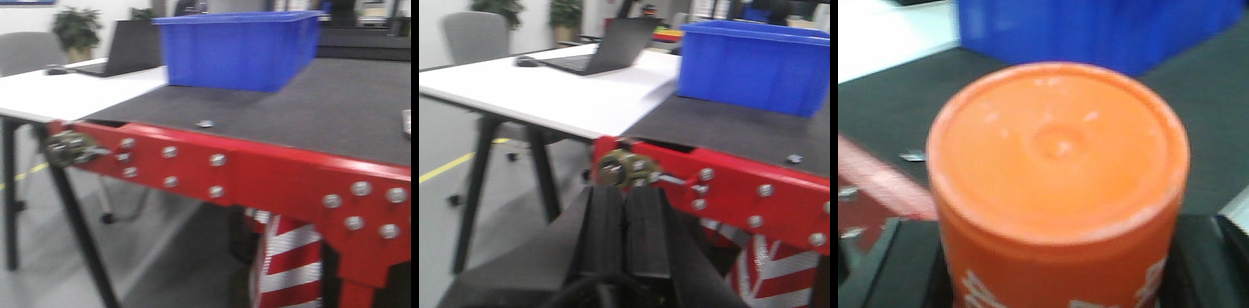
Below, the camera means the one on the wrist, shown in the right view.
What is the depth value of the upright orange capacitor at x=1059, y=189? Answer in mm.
83 mm
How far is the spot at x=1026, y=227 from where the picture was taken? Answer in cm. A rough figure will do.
8 cm
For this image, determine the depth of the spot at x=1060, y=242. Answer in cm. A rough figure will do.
8 cm
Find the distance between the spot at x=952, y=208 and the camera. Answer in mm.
83 mm
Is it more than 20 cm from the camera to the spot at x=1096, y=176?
no
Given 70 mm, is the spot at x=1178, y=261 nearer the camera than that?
no
